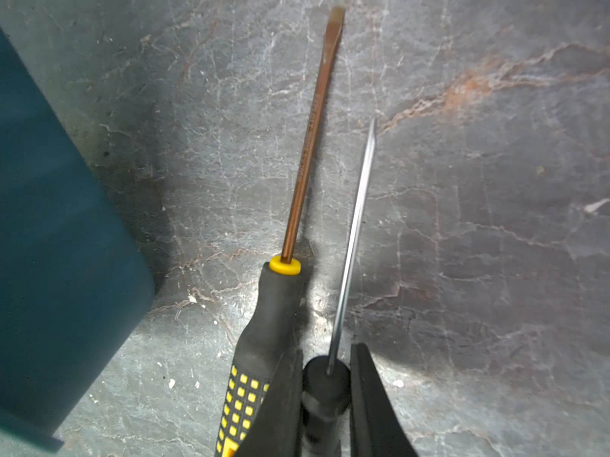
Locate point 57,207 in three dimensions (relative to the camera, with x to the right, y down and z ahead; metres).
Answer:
(-0.084, -0.007, 0.093)

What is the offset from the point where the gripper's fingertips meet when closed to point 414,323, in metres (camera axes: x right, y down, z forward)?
(0.034, -0.012, 0.008)

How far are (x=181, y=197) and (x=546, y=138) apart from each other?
0.16 metres

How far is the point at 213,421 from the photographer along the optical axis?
15.2 centimetres

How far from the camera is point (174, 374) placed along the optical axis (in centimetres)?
15.8

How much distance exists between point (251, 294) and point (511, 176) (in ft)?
0.39

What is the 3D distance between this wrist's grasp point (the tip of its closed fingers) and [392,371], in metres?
0.03

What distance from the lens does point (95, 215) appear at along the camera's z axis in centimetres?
10.7

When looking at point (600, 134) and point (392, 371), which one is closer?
point (600, 134)

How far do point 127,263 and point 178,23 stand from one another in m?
0.11

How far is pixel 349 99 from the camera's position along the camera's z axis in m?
0.10

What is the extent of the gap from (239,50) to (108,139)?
9.3 cm

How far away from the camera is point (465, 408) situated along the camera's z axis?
0.10m

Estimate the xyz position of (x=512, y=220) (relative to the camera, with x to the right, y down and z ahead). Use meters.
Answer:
(0.075, -0.003, 0.087)

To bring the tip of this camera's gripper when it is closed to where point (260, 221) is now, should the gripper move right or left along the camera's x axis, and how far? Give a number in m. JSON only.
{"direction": "left", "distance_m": 0.033}

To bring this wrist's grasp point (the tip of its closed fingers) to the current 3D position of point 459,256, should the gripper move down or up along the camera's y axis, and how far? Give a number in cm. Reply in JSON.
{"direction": "up", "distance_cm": 3.9}

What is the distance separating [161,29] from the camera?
130 millimetres

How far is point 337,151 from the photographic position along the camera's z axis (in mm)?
106

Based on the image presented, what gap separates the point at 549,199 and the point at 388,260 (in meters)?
0.06

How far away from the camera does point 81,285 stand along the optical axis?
3.95 inches

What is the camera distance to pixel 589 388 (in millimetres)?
85

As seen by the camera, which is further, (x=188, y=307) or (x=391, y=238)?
(x=188, y=307)

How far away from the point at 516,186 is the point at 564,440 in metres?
0.09

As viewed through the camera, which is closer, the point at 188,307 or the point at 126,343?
the point at 188,307

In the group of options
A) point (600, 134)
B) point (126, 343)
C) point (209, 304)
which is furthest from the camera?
point (126, 343)

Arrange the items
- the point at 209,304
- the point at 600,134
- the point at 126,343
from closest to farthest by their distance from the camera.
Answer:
1. the point at 600,134
2. the point at 209,304
3. the point at 126,343

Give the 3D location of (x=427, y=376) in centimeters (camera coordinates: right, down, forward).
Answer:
(5.1, 5.7, 10.4)
